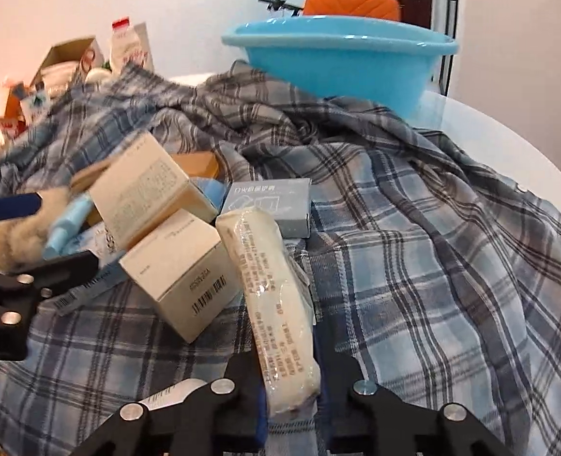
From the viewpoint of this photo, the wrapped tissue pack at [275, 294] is 100mm away.
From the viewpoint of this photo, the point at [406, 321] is 158mm away.
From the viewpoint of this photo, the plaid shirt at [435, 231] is 199mm away.
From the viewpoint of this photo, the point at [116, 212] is 163mm away.
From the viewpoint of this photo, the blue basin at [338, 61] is 250mm away.
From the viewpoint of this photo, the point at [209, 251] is 147mm away.
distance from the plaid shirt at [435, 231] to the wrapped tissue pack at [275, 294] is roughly 154mm
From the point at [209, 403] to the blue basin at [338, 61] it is 284mm.
